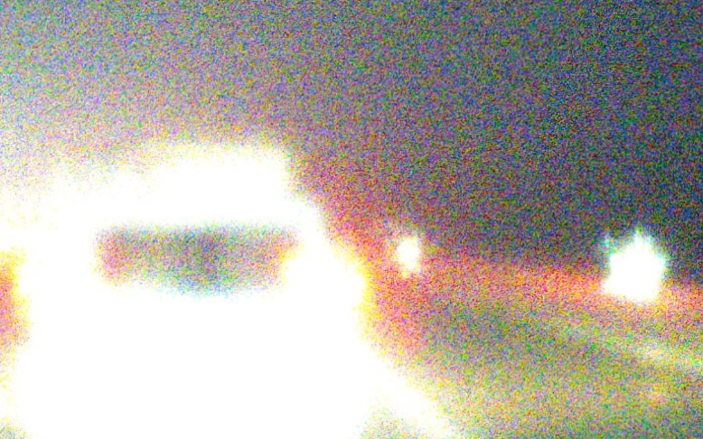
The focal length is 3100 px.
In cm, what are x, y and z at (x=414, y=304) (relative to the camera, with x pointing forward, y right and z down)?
(1588, 32, 44)

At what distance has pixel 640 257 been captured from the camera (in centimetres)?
3846

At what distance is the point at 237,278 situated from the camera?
15.7 m

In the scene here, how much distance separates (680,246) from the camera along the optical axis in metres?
38.5

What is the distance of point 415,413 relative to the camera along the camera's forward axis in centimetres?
1576

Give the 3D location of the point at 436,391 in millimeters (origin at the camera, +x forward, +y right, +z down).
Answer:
(15667, 430, 863)

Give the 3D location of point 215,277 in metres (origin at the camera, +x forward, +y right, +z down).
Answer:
(15.76, -0.69, 0.30)

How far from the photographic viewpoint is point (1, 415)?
50.9 feet

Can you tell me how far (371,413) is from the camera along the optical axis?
51.8 feet

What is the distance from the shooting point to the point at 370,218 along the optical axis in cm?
1592

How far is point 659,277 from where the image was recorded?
126ft

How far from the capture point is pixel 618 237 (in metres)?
38.3
